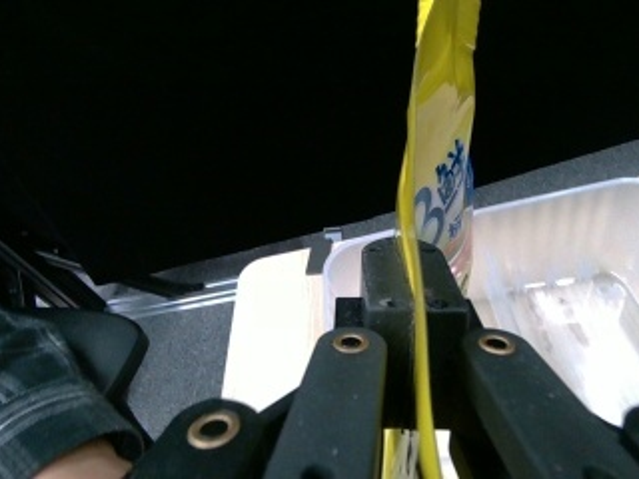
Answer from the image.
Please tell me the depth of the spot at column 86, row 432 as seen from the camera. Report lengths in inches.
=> approximately 10.4 inches
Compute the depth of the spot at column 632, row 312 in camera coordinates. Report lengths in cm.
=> approximately 30.7 centimeters
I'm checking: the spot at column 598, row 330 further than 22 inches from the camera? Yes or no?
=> no
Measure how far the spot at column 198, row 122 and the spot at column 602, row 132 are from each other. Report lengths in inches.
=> approximately 35.5 inches
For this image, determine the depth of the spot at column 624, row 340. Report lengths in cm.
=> approximately 29.6 centimeters
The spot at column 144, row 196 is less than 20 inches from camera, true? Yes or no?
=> no
